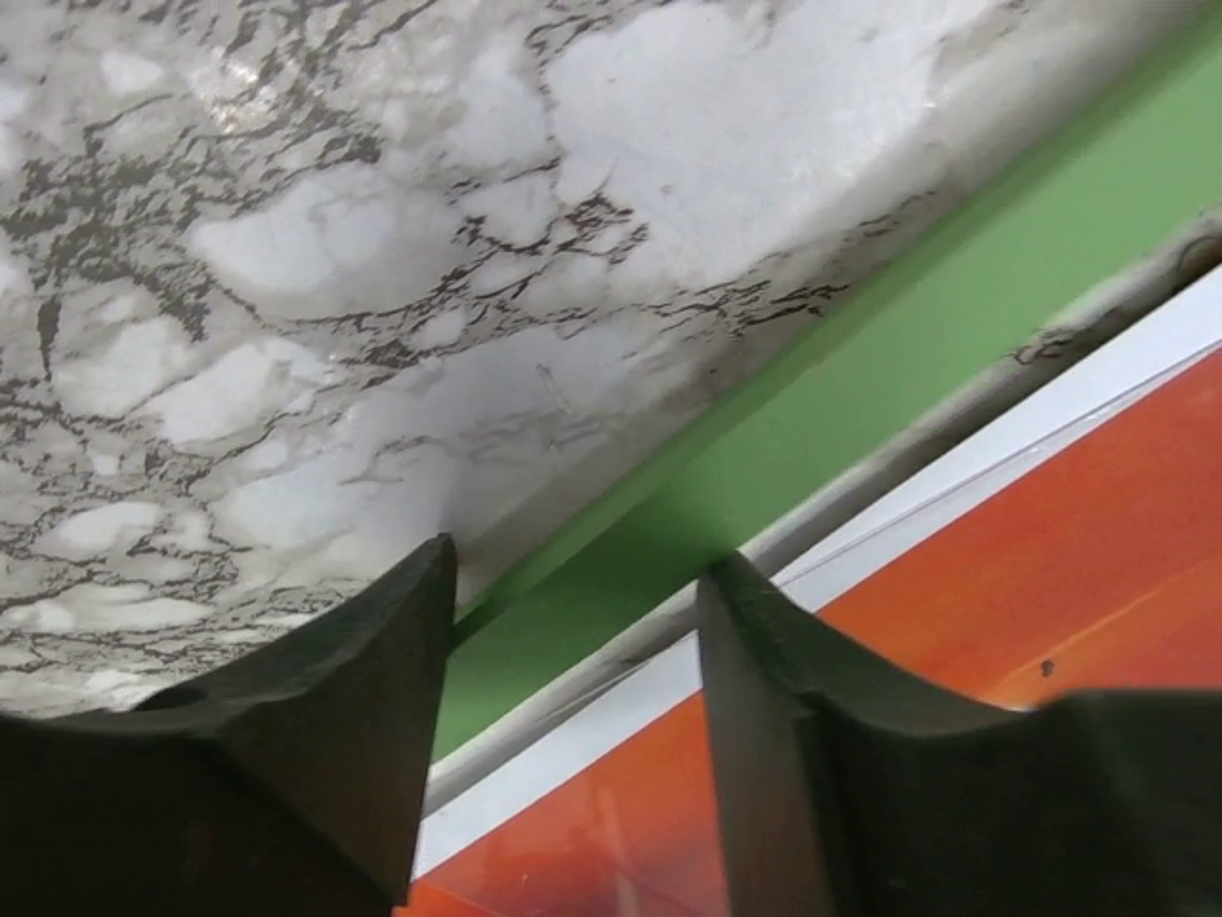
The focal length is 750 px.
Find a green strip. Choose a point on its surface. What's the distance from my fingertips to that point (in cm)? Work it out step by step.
Where the fingertips would meet: pixel (583, 562), depth ≈ 14.9 cm
Green strip: pixel (1131, 172), depth ≈ 10.7 cm
Ahead = object depth − fingertip depth = 10.7 − 14.9 = -4.2 cm
Right of the fingertips ≈ 8.1 cm
Down from the fingertips ≈ -6.1 cm
Distance = √(ahead² + right² + down²) = √((-4.2)² + 8.1² + (-6.1)²) = 11.0 cm
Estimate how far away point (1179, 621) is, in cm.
17.8
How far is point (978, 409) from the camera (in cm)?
14.4
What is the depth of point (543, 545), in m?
0.15
